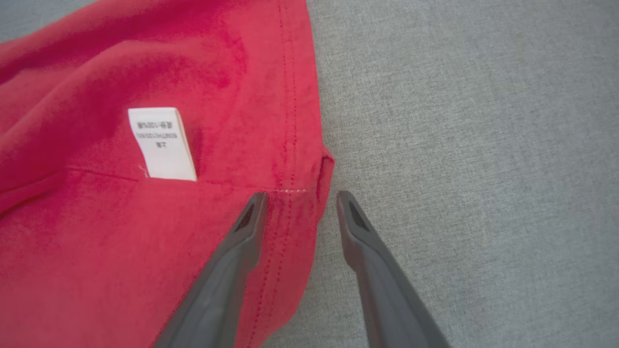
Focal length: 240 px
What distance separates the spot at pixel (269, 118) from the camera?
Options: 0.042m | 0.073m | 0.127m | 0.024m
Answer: 0.127m
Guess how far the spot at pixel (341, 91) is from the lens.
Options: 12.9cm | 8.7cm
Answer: 12.9cm
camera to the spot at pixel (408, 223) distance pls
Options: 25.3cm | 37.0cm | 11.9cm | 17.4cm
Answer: 11.9cm
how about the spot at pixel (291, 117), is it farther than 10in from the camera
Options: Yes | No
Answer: No
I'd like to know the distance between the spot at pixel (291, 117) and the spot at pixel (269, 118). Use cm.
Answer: 1.2cm.
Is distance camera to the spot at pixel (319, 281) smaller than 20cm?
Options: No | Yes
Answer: Yes
